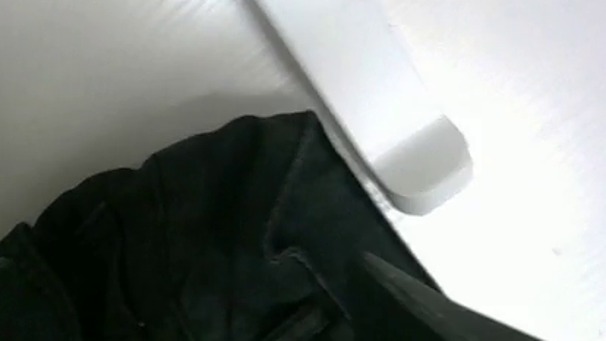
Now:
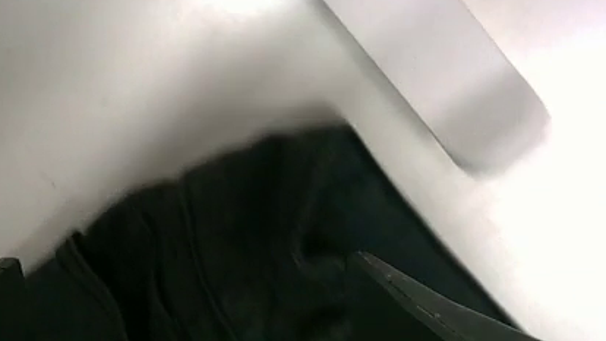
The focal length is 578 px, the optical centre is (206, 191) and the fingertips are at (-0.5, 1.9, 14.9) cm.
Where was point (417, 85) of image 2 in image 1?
[356, 116]
